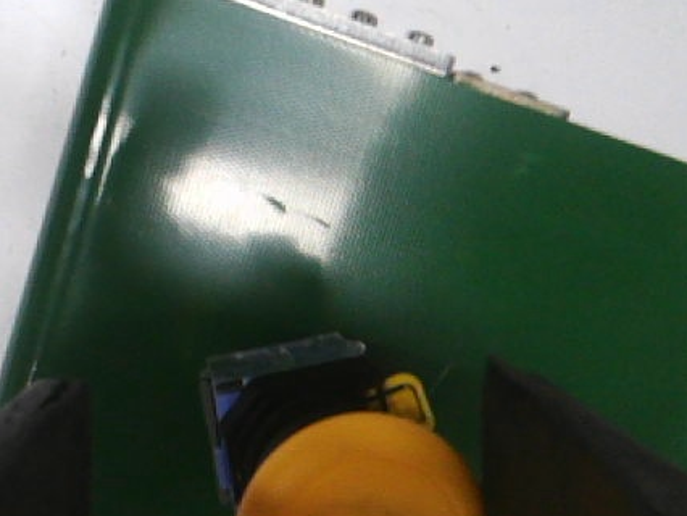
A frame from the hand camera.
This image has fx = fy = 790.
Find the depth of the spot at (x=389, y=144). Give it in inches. About 7.3 in.
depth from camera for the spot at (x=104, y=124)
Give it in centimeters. Approximately 17.1 cm.
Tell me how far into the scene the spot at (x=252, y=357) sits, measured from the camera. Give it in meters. 0.184 m or so.
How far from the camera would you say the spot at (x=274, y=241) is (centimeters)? Looks like 18.3 cm.
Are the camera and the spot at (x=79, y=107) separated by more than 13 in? No
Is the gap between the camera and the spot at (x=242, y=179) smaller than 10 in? Yes
